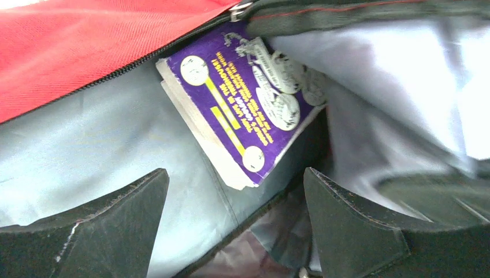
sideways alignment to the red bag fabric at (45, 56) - 12.6 centimeters left.
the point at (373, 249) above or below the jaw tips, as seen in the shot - Below.
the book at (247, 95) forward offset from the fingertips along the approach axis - 9.1 centimeters.
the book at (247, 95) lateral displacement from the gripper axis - 0.8 centimeters right.
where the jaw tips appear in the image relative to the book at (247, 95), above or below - Below.
